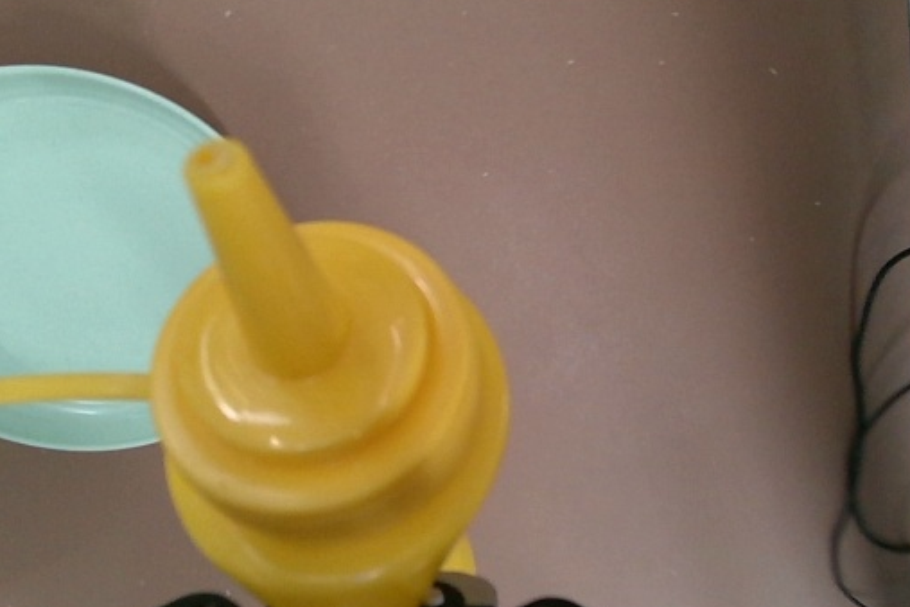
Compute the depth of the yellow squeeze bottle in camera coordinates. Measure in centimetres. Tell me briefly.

The depth is 8.6 centimeters.

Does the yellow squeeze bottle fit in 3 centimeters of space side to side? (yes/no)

no

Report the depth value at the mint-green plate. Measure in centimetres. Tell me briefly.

Estimated at 33.4 centimeters.

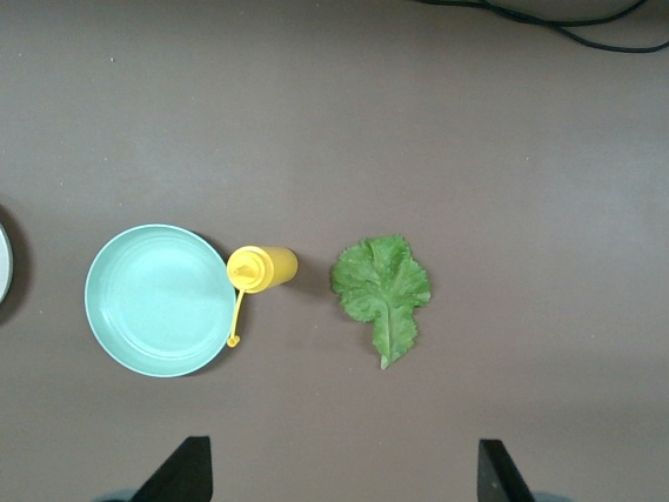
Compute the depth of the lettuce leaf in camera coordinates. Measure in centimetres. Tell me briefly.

The depth is 58.2 centimeters.

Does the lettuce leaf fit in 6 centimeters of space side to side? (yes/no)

no

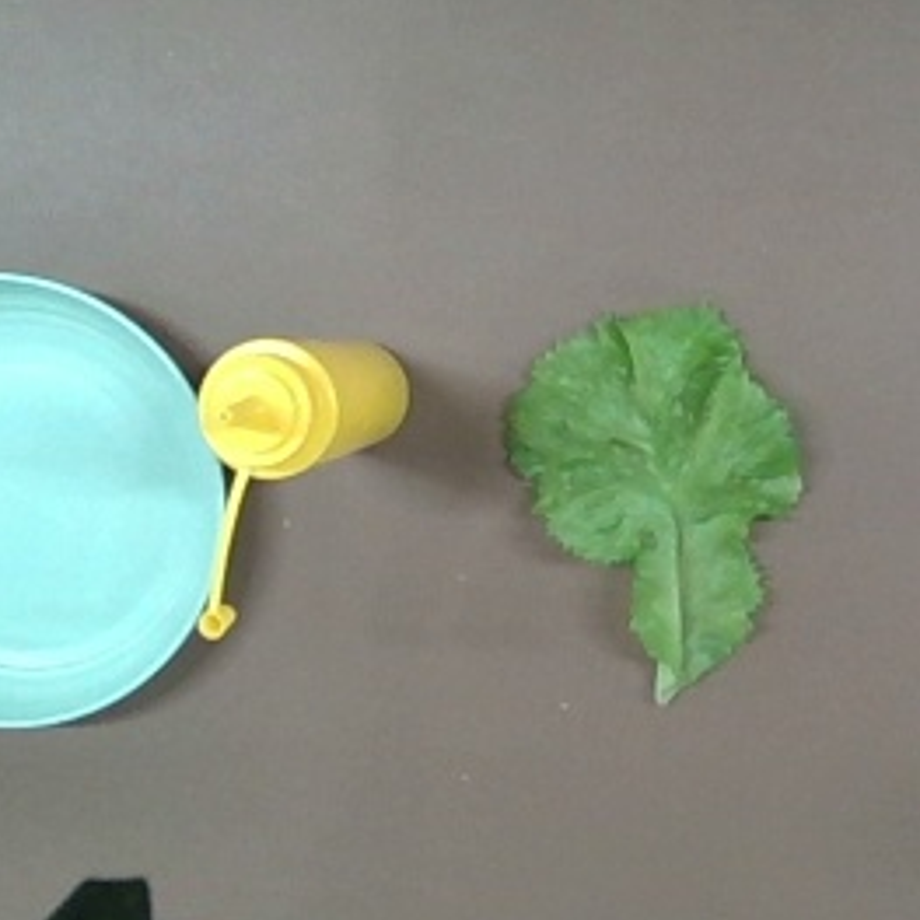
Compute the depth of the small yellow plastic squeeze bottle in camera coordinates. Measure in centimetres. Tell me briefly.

The depth is 44.5 centimeters.

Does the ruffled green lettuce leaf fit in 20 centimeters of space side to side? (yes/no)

yes

